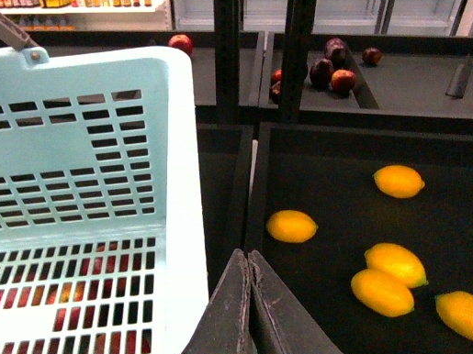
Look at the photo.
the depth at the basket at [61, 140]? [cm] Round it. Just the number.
33

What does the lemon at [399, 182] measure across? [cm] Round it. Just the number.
9

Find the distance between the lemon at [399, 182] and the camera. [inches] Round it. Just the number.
29

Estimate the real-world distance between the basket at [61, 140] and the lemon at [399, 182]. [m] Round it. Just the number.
0.64

